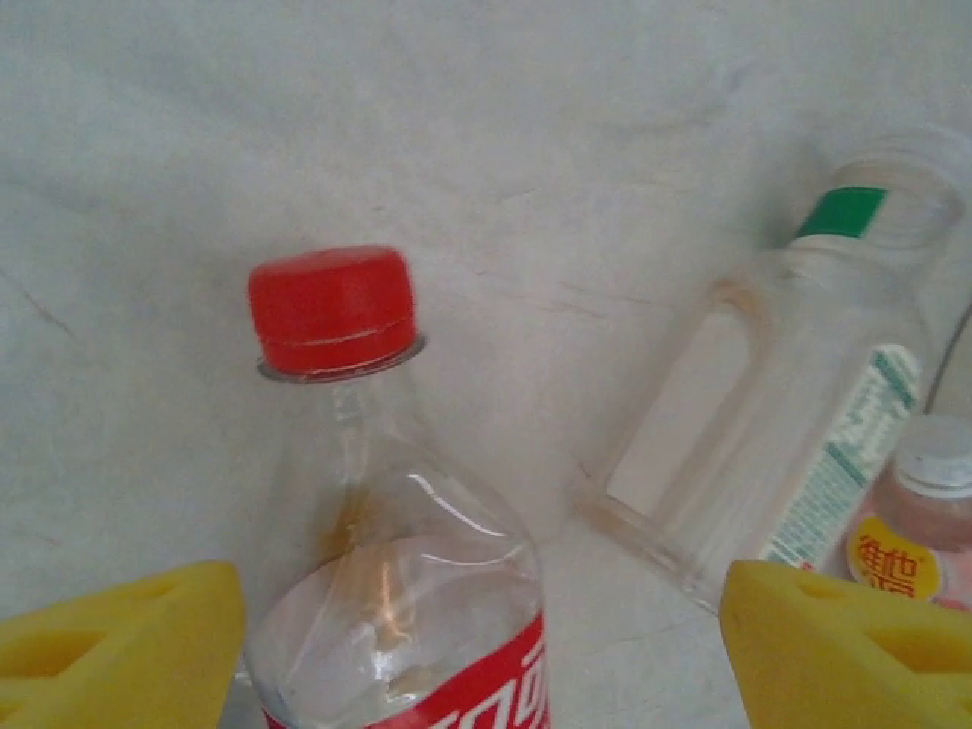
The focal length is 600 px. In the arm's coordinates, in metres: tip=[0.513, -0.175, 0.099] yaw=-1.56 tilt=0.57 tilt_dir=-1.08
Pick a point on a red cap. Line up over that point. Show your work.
Red cap: at (331, 310)
Spot straight below the gripper: (341, 454)
Error right in the picture ≈ -0.014 m
Error up in the picture ≈ 0.042 m
Picture right, in the arm's axes = (cos(yaw), sin(yaw)) = (cos(-1.56), sin(-1.56)) = (0.011, -1.000)
Picture up, in the arm's axes = (-sin(yaw), cos(yaw)) = (1.000, 0.011)
Move = error right × picture right + error up × picture up = -0.014 × (0.011, -1.000) + 0.042 × (1.000, 0.011) = (0.042, 0.014) m
Target = tip + move = (0.513, -0.175) + (0.042, 0.014) = (0.555, -0.161) m
Distance to move = √(0.042² + 0.014²) = 0.044 m
Lined up to begin with (within 0.02 m)? 0.044 ≥ 0.02, so no
